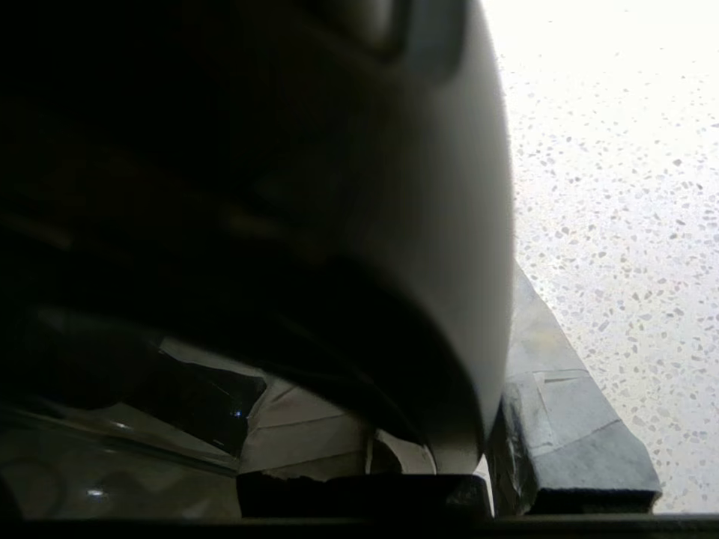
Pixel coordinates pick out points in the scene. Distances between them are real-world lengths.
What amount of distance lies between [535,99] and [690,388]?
0.181 meters

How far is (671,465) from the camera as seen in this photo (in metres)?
0.200

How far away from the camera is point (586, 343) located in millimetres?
227

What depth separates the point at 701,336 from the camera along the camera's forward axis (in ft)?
0.717

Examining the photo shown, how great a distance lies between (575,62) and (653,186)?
0.098 meters

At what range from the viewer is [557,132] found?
10.94 inches

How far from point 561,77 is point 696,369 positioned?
0.185 metres

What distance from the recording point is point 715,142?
10.12 inches

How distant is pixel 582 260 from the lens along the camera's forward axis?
0.799 ft

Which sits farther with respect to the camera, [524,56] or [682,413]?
[524,56]

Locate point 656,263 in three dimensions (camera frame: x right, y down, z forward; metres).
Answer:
(0.149, -0.003, 0.236)

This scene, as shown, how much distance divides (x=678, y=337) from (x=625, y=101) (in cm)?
14.4

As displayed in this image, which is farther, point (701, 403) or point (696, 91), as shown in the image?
point (696, 91)

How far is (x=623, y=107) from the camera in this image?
27.7 cm

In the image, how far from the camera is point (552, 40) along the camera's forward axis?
0.307 meters

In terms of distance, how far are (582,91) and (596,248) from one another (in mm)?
106

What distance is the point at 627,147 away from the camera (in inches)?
10.46

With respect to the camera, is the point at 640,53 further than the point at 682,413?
Yes

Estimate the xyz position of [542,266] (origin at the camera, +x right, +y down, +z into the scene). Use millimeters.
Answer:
(95, -2, 246)

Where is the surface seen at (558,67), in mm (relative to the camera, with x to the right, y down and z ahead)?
(125, -126, 297)
